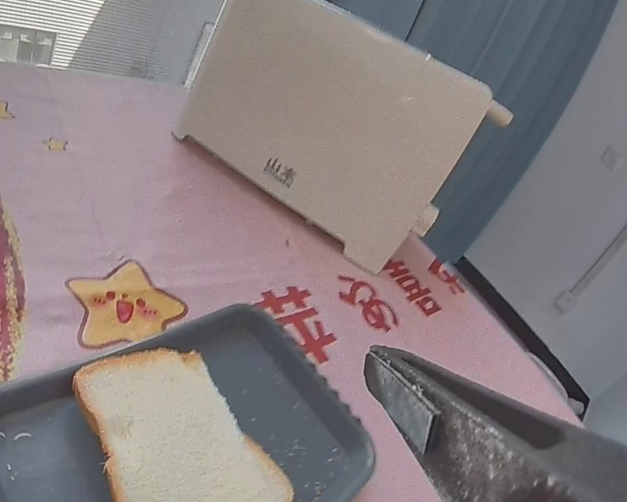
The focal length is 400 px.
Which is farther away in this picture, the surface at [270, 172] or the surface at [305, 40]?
the surface at [270, 172]
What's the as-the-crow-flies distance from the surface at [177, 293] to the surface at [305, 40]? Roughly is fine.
205 mm
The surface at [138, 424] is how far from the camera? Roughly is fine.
138 mm
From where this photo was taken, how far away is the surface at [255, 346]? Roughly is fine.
218 mm
